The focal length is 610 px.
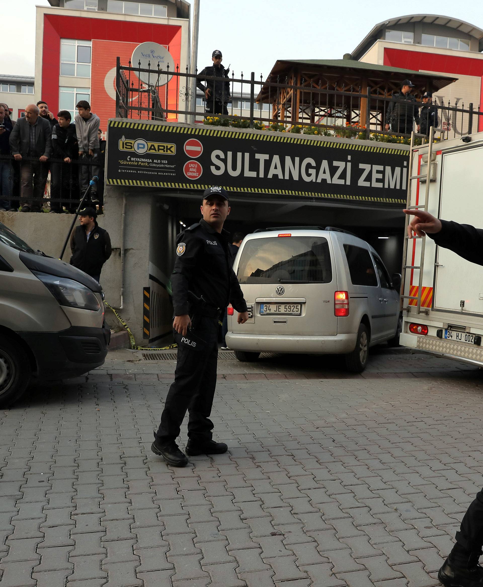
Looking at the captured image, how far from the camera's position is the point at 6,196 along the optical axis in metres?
10.3

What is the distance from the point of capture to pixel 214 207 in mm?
4367

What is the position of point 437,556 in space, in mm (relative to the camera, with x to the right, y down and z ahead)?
(966, 1299, 2988)

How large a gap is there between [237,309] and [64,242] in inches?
257

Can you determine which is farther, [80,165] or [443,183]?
[80,165]

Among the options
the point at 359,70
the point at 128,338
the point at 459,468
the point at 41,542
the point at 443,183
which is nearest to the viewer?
the point at 41,542

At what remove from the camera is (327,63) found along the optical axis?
635 inches

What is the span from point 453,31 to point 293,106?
38.4 m

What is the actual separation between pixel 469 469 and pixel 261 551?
206 cm

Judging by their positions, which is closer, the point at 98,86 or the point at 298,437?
the point at 298,437

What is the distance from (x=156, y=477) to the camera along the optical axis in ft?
13.3

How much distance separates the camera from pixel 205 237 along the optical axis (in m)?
4.30

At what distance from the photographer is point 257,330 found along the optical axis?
8.30 m

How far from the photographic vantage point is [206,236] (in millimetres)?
4328

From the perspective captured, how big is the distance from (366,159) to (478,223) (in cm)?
494

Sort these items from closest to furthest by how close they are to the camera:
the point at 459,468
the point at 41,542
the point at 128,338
1. the point at 41,542
2. the point at 459,468
3. the point at 128,338

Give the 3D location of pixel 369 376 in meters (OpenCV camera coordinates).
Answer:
(1.78, 1.15, 8.39)

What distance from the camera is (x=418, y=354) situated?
10.7m

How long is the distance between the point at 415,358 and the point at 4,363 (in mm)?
6811

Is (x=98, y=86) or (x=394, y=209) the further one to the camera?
(x=98, y=86)

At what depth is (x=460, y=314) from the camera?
24.5ft

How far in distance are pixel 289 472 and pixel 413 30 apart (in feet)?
153

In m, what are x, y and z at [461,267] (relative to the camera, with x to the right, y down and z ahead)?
(2.70, -0.32, 7.45)
